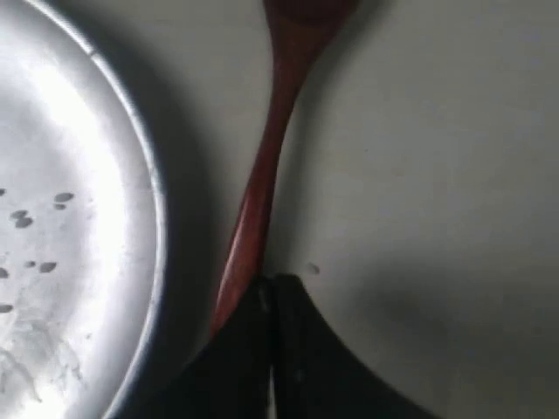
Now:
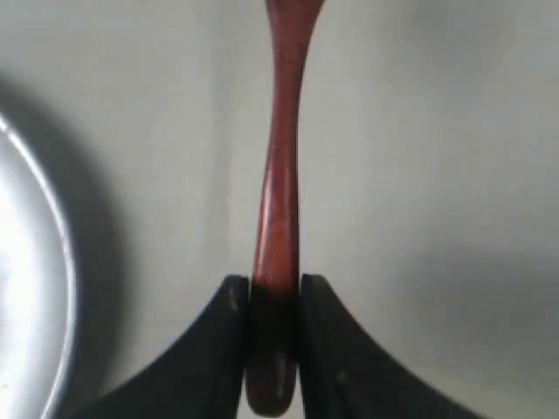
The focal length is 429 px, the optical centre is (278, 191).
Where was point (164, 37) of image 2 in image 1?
out of view
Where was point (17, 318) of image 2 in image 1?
[101, 261]
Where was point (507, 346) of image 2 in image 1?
out of view
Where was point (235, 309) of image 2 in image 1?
on the gripper
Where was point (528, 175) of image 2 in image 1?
out of view
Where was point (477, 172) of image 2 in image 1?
out of view
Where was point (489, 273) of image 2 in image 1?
out of view
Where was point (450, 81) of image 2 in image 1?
out of view
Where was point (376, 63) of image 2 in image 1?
out of view
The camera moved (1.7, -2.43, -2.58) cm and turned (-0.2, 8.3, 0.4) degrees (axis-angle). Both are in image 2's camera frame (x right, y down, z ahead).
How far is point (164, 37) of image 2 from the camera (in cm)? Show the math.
Match in image 1: out of view, so can't triangulate
Estimated depth ≈ 18.8 cm
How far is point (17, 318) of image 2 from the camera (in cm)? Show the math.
Match in image 1: (101, 261)
Lens distortion: small
Corrected for the turn = (101, 261) rotated by (0.2, -8.3, -0.4) degrees = (24, 266)
Shift in y = 266 - 318 = -52 px
Pixels from centre = 266 - 191 = 75 px
Depth = (focal length · move down - pixels from centre · move ahead) / shift = (429 · (-2.43) - 75 · (-2.58)) / (-52) = (-1042.47 - (-193.5)) / (-52) = -848.97 / (-52) = 16.3 cm
